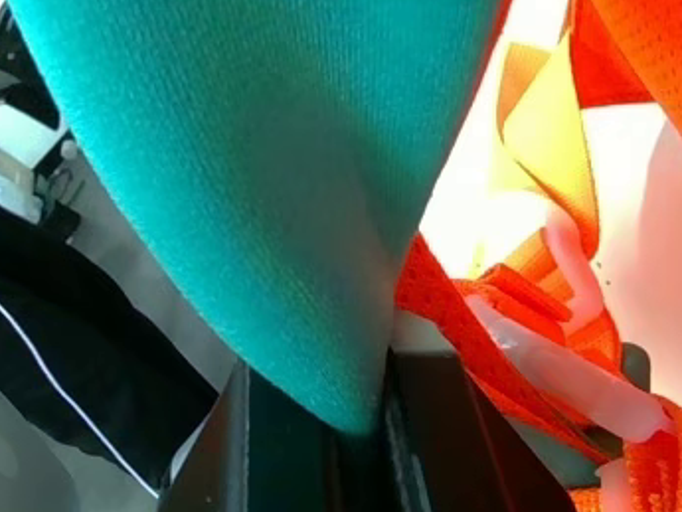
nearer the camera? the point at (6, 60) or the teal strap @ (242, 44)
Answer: The teal strap @ (242, 44) is closest.
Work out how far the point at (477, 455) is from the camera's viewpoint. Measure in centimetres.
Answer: The camera is 6.7 cm from the point at (477, 455).
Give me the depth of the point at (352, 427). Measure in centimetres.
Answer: Somewhere near 7.1 cm.
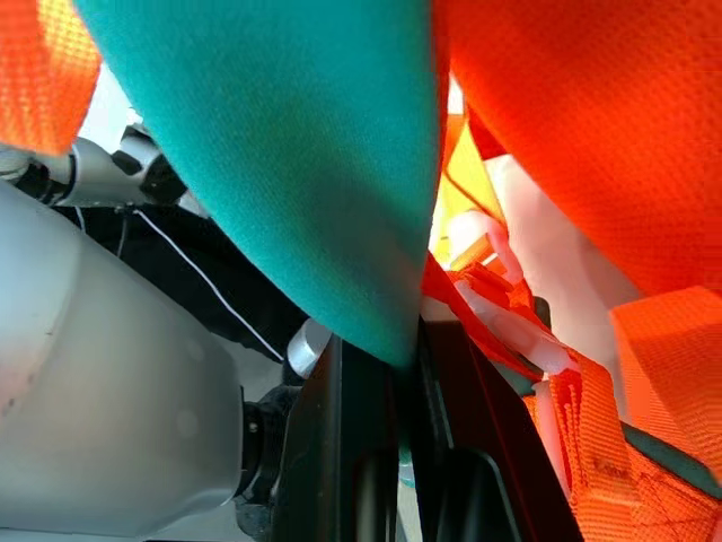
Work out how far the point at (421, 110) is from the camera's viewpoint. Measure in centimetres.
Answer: The camera is 6.6 cm from the point at (421, 110).
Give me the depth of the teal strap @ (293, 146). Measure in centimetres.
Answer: Somewhere near 5.9 cm.
